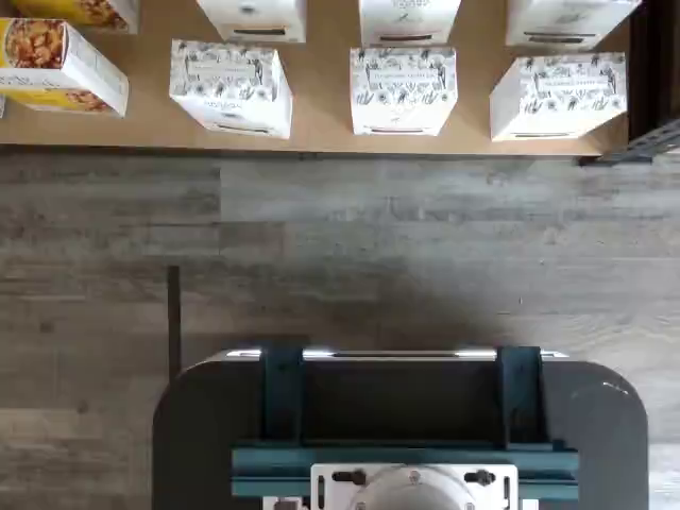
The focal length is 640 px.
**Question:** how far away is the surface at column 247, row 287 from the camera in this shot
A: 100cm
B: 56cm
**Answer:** A

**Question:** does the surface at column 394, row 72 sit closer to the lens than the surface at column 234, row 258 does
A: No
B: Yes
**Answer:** B

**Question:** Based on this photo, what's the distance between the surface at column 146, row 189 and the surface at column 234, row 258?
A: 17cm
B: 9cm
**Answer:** A

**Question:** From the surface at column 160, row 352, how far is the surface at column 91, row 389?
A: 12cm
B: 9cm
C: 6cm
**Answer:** A

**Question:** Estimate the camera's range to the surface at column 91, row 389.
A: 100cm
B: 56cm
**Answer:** A

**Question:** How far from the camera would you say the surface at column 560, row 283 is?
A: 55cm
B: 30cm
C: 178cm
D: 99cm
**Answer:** D

